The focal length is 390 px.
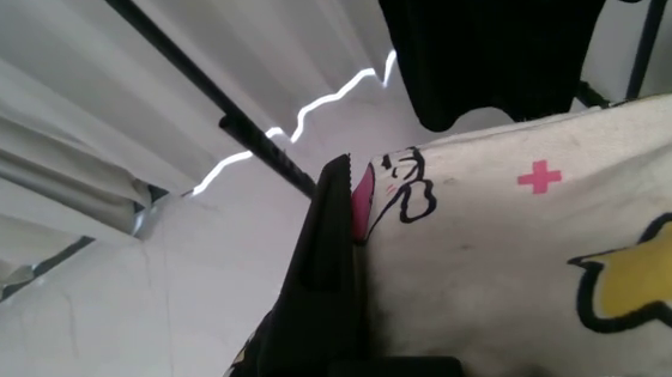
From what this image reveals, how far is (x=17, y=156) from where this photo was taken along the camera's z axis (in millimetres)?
1253

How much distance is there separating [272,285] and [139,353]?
1.962 feet

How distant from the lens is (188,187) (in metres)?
1.621

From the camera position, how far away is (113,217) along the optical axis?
1582 millimetres

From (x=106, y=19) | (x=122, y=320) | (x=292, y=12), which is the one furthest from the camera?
(x=122, y=320)

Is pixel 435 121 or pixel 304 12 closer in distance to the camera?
pixel 435 121

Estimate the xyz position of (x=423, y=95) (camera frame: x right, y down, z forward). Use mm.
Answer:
(176, -187, 776)

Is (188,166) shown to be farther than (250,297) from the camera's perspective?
Yes

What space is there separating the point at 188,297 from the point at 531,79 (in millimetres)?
1301

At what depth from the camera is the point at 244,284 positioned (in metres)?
1.337

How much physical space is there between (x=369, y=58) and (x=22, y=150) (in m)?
1.222

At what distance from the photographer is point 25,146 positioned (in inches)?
48.97

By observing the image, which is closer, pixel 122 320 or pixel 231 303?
pixel 231 303

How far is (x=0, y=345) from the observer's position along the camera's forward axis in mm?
1790

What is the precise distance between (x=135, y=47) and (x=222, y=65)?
0.841ft

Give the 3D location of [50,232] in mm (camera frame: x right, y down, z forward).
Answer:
(-1219, 190, 1622)

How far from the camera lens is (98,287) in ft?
5.456

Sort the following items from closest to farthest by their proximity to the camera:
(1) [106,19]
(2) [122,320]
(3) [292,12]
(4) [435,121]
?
(4) [435,121], (1) [106,19], (3) [292,12], (2) [122,320]

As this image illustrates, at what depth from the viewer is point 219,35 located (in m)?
1.195

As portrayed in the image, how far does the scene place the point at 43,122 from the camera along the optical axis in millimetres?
1206

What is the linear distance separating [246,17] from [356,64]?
18.15 inches

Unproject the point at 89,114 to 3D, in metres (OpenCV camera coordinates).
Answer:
(-0.788, -0.238, 1.211)

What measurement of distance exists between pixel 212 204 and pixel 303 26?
78.2cm
